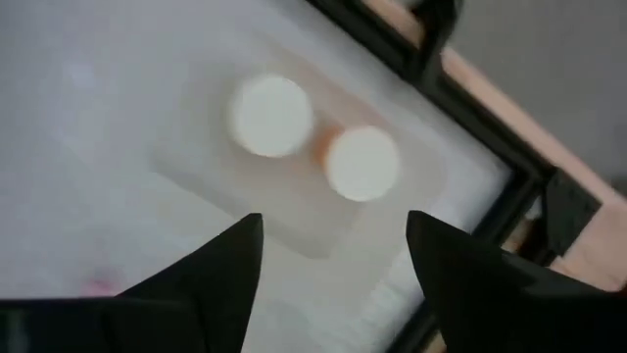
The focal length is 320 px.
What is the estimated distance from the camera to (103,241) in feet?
0.792

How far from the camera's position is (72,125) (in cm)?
22.6

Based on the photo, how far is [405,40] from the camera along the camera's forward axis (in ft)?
0.776

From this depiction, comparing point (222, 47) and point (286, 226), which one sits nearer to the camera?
point (222, 47)

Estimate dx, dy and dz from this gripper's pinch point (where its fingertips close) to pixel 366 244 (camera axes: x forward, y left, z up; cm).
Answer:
(16.3, -3.5, -4.0)

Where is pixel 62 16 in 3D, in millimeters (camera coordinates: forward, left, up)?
(214, 172, 109)

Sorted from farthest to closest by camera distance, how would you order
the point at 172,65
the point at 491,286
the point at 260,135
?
1. the point at 172,65
2. the point at 260,135
3. the point at 491,286

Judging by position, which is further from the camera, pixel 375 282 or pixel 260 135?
pixel 375 282

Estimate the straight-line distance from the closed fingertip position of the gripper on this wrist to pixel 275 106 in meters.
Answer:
0.097

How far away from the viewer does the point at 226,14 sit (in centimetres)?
22.8

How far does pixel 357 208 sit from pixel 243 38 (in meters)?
0.158

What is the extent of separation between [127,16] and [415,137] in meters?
0.233

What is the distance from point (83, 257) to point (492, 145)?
1.109 feet

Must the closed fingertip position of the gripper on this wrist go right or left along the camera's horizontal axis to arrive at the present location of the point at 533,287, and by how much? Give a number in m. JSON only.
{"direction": "right", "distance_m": 0.030}

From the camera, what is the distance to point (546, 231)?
0.922 ft

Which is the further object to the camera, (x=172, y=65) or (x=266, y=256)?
(x=266, y=256)

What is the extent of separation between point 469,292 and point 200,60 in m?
0.227

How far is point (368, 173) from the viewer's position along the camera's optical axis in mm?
192

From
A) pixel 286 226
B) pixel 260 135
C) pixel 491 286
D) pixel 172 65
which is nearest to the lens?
pixel 491 286

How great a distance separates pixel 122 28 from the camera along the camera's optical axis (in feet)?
0.723

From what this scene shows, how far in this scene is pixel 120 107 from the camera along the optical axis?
22.8cm

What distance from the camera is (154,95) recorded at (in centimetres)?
23.0

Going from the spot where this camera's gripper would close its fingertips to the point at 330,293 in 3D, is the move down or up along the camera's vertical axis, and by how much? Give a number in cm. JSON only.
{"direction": "down", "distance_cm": 8.3}

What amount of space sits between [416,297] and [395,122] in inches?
6.27

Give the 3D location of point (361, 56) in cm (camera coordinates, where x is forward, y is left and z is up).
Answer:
(24.6, -3.7, 9.3)

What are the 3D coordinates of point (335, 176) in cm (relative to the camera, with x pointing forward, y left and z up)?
(19.1, -1.3, 0.0)

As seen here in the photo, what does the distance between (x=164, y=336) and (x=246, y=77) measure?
215mm
